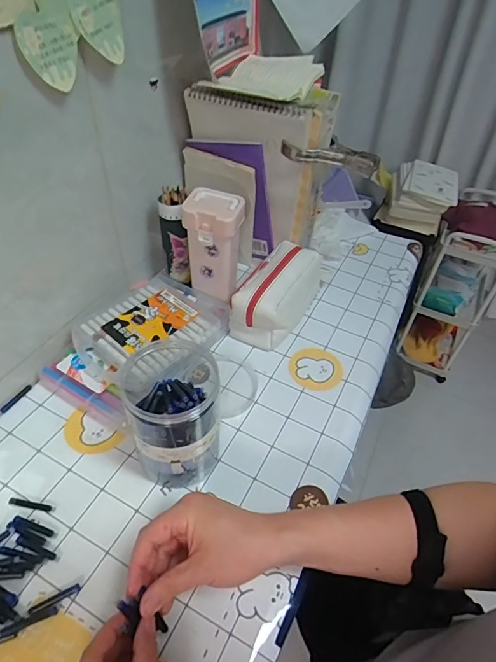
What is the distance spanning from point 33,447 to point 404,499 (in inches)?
17.03

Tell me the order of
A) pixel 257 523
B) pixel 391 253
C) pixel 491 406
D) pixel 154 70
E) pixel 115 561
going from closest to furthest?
pixel 257 523 < pixel 115 561 < pixel 154 70 < pixel 391 253 < pixel 491 406

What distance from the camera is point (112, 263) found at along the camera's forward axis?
643 mm

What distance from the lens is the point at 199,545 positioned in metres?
0.374

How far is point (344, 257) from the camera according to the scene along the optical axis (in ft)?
2.787

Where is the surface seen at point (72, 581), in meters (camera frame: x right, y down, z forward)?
(-0.174, 0.248, 0.416)

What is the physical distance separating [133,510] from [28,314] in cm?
28.2

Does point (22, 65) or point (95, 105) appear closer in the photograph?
point (22, 65)

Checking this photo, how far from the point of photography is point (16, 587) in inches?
16.05

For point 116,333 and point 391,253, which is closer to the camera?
point 116,333

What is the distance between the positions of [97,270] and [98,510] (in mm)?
333

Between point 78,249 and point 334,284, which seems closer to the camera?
point 78,249

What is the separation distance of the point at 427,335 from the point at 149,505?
1484 mm

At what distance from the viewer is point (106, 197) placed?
590mm

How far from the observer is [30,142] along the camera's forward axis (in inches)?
17.58

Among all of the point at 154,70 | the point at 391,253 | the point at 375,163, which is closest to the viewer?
the point at 154,70

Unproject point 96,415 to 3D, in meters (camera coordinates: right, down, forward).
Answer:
(-0.192, 0.108, 0.534)

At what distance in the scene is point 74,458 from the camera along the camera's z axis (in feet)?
1.666

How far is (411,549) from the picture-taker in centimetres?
38.8

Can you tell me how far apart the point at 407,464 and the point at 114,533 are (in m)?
1.354

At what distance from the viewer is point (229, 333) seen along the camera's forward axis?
67.0 centimetres

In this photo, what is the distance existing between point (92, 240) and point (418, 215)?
1.076 meters

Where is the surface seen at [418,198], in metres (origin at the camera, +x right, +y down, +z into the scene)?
(0.521, -0.404, 1.279)
